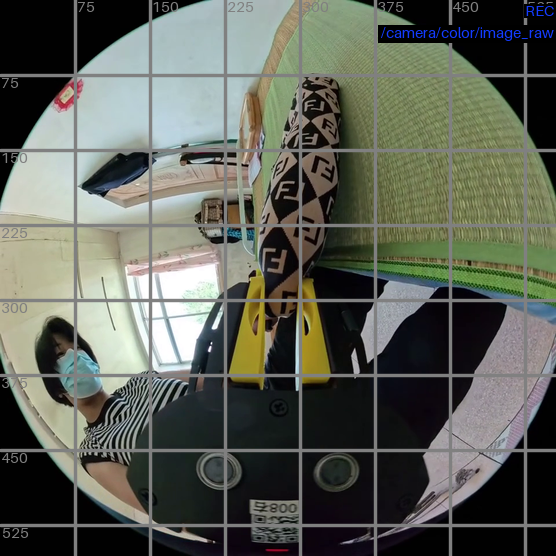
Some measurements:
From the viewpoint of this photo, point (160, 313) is 11.3 feet away.
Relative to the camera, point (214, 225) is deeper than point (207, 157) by 4.3 feet.
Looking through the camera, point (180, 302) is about 11.5 feet away.
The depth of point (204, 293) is 11.8 feet.
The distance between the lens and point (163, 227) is 9.5 feet.
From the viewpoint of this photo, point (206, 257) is 10.7 feet away.
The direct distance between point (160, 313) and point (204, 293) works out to 4.5 feet.
